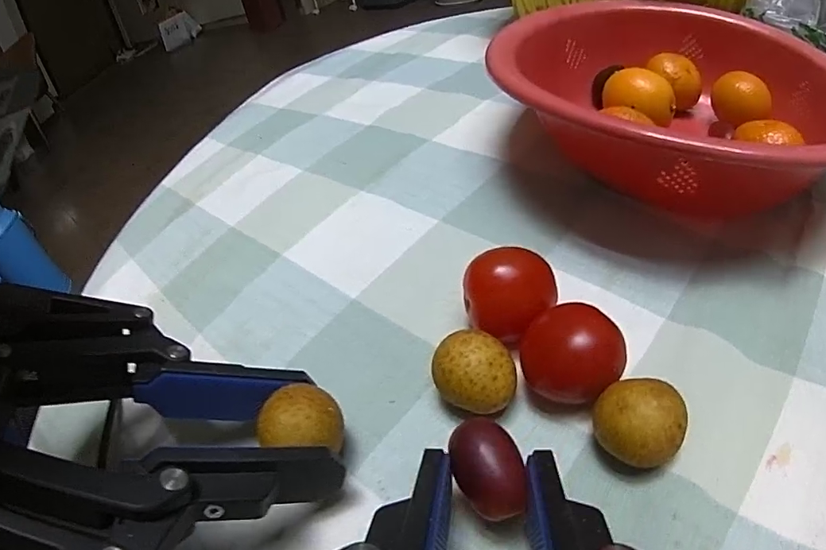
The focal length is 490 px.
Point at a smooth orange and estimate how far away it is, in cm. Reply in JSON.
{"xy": [738, 96], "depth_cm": 21.5}
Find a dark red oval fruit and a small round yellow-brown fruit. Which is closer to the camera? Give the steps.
Dark red oval fruit: at (486, 462), depth ≈ 11.5 cm
Small round yellow-brown fruit: at (473, 369), depth ≈ 14.1 cm
Compare the depths: 11.5 < 14.1
Closer: dark red oval fruit
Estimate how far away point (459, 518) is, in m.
0.135
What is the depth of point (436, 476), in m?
0.108
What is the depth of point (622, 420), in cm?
12.7
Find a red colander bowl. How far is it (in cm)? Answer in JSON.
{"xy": [548, 57], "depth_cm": 23.3}
